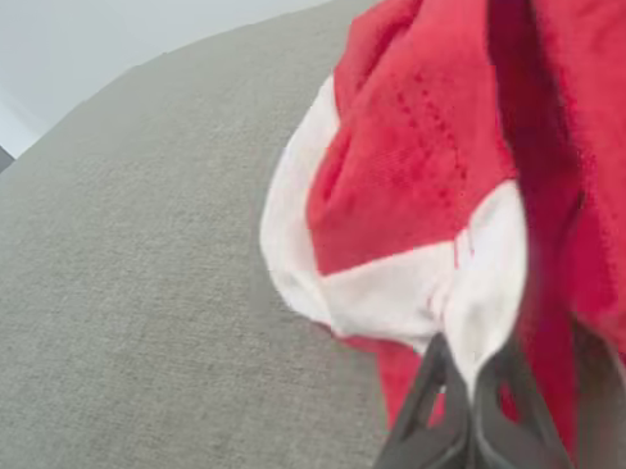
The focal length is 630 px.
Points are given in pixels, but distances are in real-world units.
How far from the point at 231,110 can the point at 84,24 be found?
0.66 meters

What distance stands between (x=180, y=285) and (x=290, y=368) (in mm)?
85

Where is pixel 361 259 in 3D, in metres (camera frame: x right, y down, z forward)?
(0.010, 0.005, 0.137)

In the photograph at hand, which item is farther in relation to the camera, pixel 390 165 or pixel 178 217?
pixel 178 217

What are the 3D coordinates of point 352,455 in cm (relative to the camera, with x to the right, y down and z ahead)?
(0.9, 5.4, 15.4)

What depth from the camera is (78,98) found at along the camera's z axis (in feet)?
3.54

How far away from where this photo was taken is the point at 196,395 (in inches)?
8.28

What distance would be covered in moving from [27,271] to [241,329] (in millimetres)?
195

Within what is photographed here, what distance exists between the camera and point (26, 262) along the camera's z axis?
0.38 meters

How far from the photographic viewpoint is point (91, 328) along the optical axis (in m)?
0.28

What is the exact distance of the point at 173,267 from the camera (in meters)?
0.27

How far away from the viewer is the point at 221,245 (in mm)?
264

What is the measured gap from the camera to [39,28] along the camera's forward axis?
1.01 meters

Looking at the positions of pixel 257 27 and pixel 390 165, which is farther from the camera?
pixel 257 27

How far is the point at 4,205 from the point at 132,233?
0.23 m

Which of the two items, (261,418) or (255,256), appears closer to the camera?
(261,418)

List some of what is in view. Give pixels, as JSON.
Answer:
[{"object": "white band", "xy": [482, 295]}]

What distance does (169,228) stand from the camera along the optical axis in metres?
0.30
